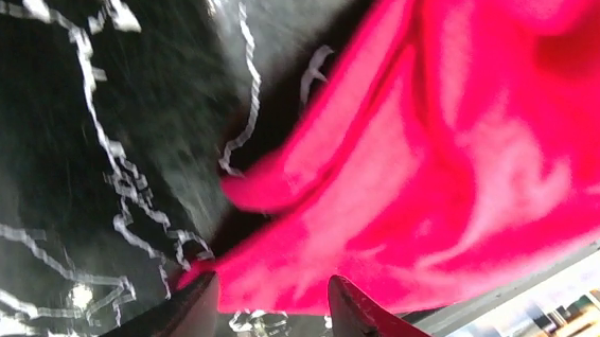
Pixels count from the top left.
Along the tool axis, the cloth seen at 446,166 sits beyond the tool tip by 1.8 cm.
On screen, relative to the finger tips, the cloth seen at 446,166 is higher.
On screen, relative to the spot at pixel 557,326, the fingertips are higher.
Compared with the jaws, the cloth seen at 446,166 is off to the right.
